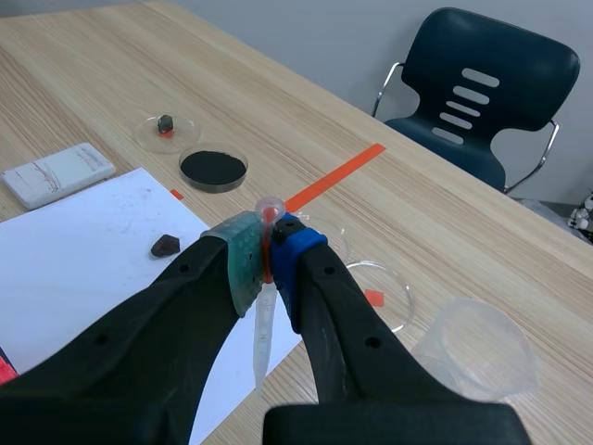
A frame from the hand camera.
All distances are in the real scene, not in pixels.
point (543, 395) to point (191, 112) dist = 22.5 inches
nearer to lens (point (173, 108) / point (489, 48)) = Point (173, 108)
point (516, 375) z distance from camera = 14.2 inches
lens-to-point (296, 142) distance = 22.1 inches
